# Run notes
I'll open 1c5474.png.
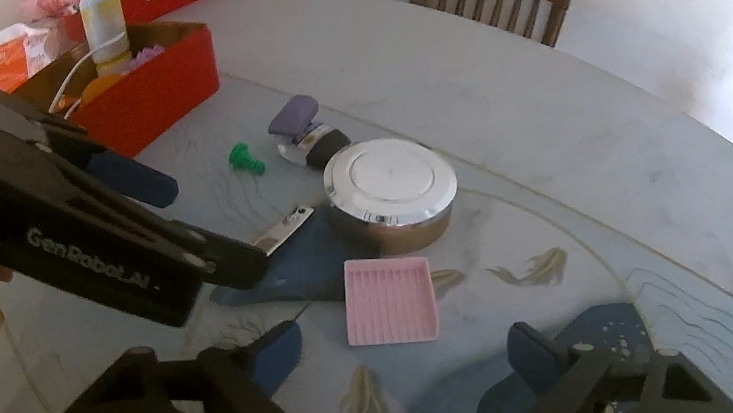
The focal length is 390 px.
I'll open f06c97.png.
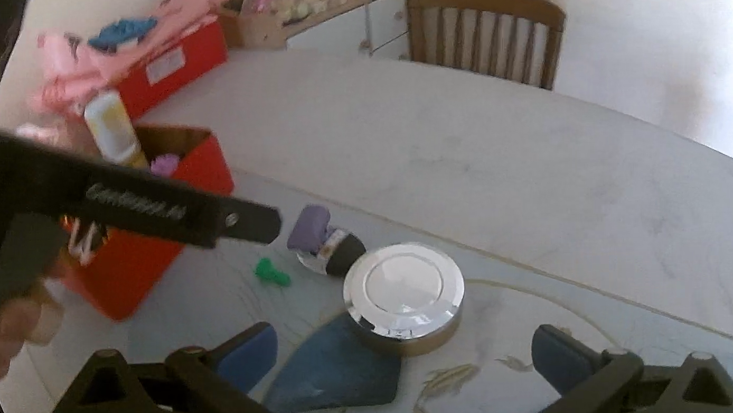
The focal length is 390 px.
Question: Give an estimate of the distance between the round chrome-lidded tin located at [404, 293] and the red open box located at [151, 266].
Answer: They're about 0.211 m apart.

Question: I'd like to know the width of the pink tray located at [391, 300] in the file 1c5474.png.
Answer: 0.043 m wide.

